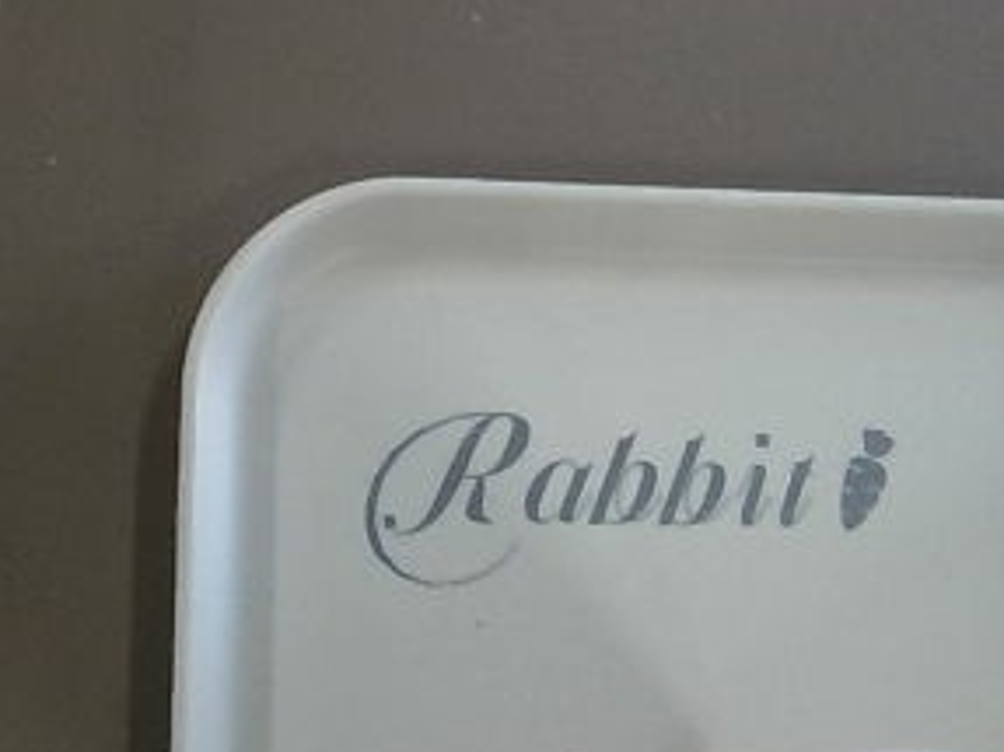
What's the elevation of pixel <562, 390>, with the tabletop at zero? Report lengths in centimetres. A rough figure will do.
0cm.
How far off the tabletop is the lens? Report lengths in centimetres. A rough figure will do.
26cm.
